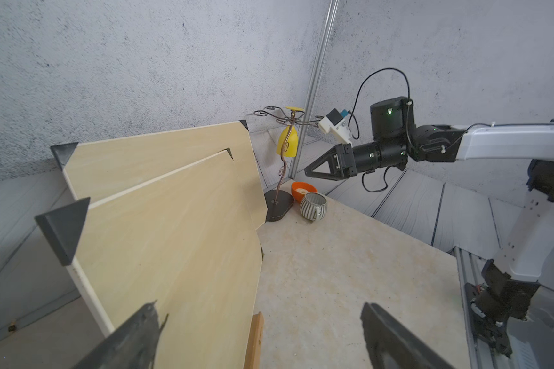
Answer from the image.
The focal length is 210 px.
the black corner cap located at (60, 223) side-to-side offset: left by 0.114 metres
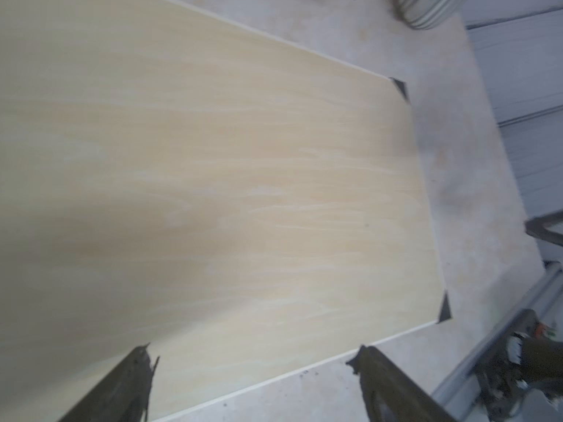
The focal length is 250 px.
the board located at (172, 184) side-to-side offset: left by 0.057 metres
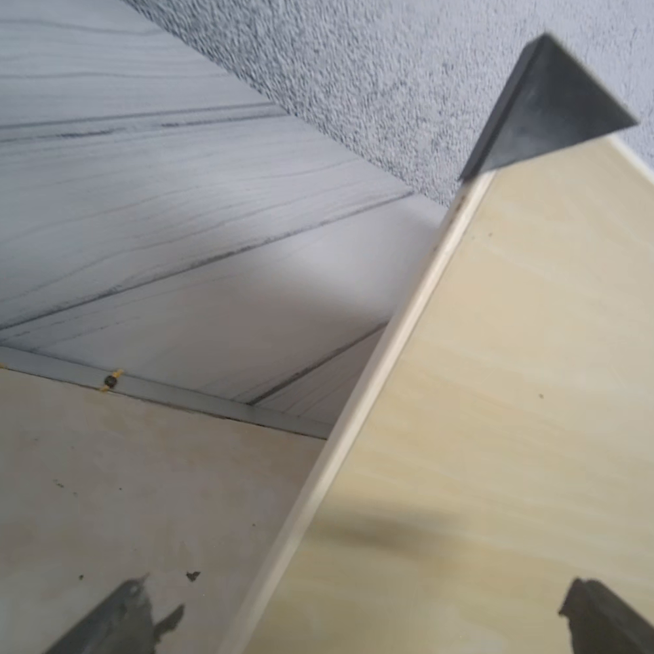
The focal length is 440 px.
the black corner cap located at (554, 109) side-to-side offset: right by 0.046 metres
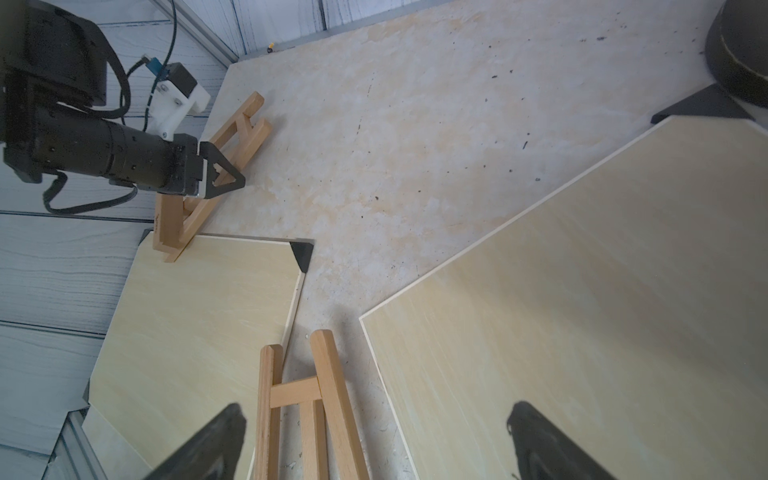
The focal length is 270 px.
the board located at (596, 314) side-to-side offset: right by 0.144 metres
